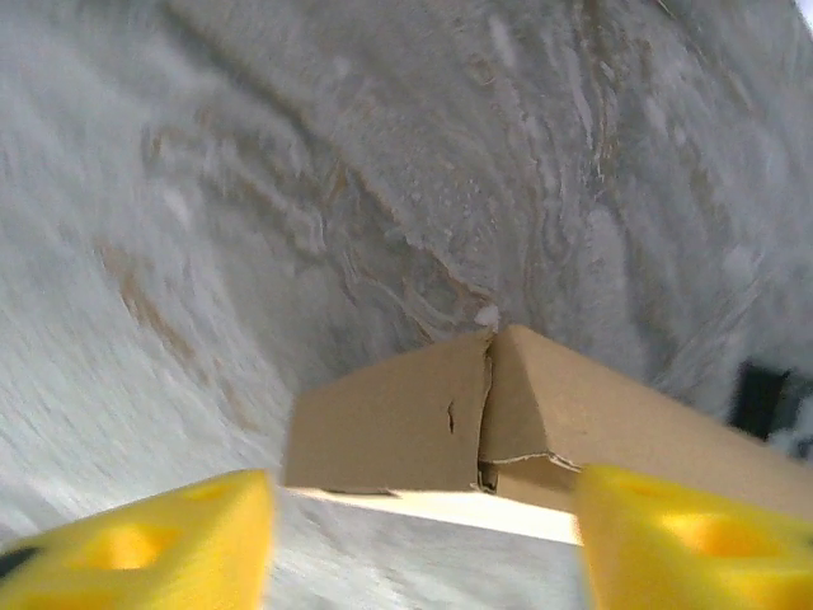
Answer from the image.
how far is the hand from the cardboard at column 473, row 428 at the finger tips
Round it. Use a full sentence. The separation between the fingertips and the cardboard at column 473, row 428 measures 6 centimeters.
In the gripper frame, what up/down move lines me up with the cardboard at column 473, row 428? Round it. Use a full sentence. The TCP, moving up or down in the tool frame to center on the cardboard at column 473, row 428, needs to go 3 centimeters down.
